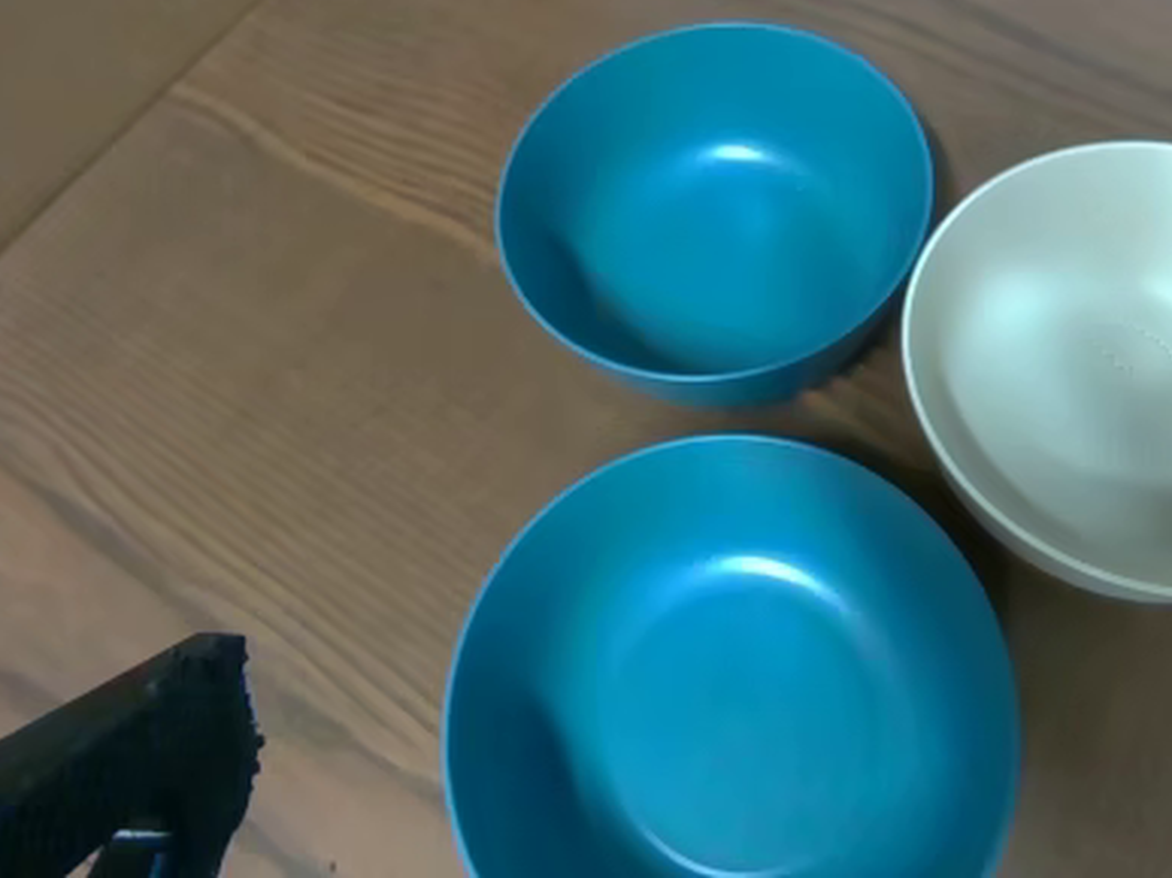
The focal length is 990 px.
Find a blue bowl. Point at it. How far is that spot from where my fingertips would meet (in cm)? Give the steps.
Where the fingertips would meet: at (692, 683), depth ≈ 9.5 cm
Blue bowl: at (731, 694), depth ≈ 34.1 cm
Forward = object depth - fingertip depth = 34.1 - 9.5 = 24.6 cm
Right of the fingertips ≈ 1.1 cm
Down from the fingertips ≈ 9.1 cm
Total distance = √(forward² + right² + down²) = √(24.6² + 1.1² + 9.1²) = 26.3 cm
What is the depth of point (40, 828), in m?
0.067
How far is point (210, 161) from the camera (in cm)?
50.5
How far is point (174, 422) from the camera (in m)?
0.431
